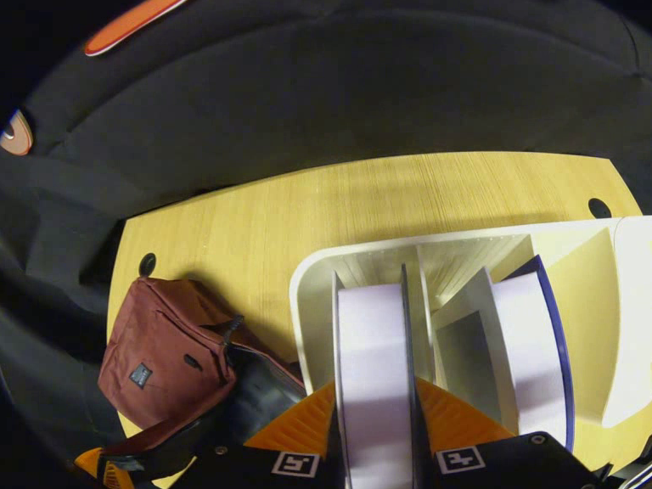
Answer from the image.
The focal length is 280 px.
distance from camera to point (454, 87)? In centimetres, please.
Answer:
Looks like 23.0 cm.
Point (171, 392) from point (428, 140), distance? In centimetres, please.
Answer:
53.1 cm
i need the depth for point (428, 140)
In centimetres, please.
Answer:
Its depth is about 34.8 cm.
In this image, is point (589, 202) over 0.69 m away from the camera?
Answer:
no
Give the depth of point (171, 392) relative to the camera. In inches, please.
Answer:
10.6 in.
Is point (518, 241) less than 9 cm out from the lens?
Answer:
no
